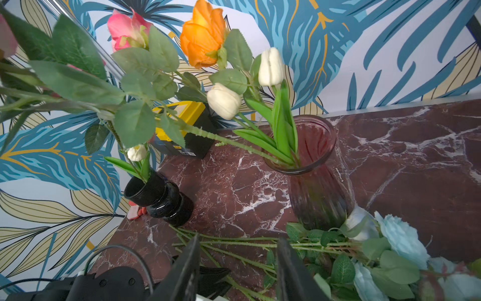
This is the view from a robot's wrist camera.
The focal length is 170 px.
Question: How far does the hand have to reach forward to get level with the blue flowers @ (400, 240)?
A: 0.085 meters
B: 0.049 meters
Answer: A

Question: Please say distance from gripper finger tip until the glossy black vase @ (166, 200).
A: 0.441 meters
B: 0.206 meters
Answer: A

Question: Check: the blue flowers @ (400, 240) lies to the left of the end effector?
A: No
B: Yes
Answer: A

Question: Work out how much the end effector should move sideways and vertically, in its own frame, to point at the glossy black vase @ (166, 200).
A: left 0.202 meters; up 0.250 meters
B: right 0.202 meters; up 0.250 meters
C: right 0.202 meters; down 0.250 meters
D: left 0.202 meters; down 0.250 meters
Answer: D

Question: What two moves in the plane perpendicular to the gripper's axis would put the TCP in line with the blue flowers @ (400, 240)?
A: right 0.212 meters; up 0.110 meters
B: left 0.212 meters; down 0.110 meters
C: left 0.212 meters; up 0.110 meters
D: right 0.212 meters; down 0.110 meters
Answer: D

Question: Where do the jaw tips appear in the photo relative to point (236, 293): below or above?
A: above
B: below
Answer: A

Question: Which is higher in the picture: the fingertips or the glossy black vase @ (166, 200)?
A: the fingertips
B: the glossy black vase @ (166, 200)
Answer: B

